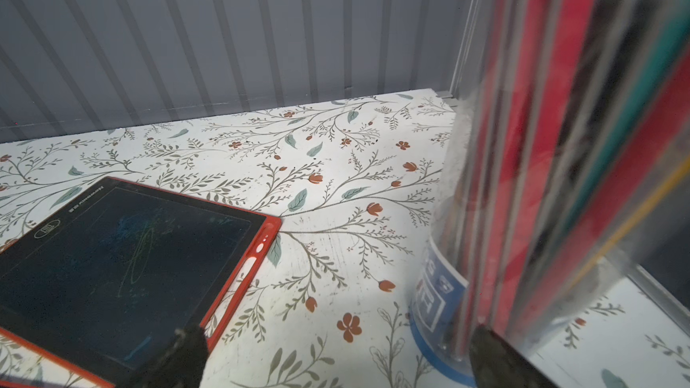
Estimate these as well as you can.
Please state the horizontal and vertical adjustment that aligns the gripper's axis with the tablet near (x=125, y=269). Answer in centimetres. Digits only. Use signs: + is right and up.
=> (-17.0, -5.9)
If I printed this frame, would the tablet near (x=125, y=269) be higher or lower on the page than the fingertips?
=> higher
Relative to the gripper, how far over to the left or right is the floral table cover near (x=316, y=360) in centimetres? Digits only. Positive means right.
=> -1.6
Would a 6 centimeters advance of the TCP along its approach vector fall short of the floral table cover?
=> no
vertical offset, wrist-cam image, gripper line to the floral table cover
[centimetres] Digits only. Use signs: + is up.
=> -7.5
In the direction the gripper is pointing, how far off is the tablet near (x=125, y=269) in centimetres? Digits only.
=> 9.7
